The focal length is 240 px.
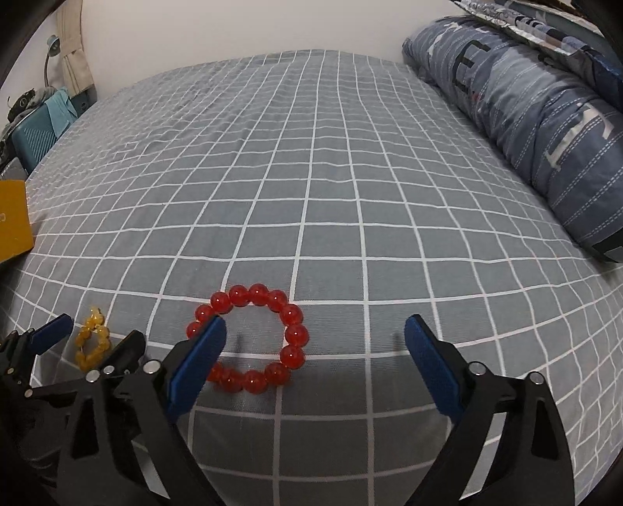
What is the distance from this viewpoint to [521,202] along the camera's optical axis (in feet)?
0.824

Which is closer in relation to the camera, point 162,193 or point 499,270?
point 499,270

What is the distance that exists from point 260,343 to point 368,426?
0.259 ft

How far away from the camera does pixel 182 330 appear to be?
133 millimetres

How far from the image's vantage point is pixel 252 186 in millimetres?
237

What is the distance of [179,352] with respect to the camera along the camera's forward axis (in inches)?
3.02

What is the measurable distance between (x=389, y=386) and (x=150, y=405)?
11.8cm

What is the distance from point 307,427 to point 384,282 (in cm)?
10.8

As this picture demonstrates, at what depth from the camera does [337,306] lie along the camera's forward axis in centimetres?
15.1

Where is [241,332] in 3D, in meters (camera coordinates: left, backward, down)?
(0.047, -0.137, 0.049)

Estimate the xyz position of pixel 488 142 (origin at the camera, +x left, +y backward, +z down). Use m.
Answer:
(-0.371, -0.384, -0.241)

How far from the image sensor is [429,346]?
8.9 centimetres

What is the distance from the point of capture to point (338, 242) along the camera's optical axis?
0.616 ft

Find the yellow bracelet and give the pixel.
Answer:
[94,343]

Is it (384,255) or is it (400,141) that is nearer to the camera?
(384,255)

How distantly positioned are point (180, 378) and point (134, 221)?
21.3 cm

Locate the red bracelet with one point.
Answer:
[265, 335]

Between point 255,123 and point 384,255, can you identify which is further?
point 255,123

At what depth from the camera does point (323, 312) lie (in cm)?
14.9
